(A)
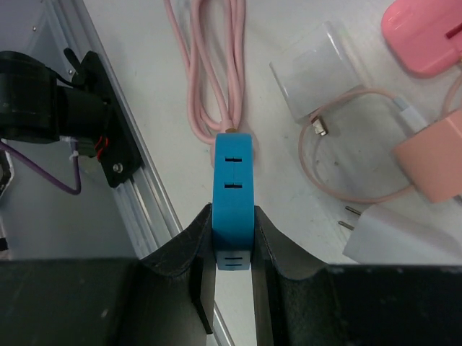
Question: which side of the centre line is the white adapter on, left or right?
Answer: right

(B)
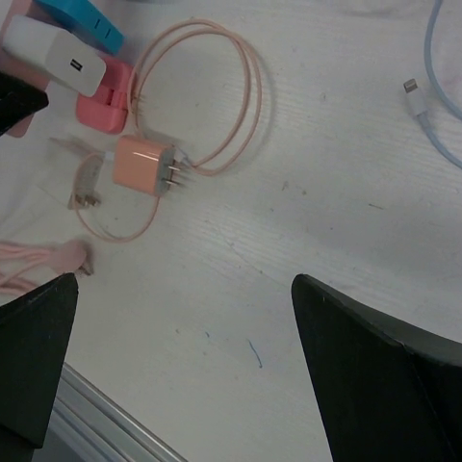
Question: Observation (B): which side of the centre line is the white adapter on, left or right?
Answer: left

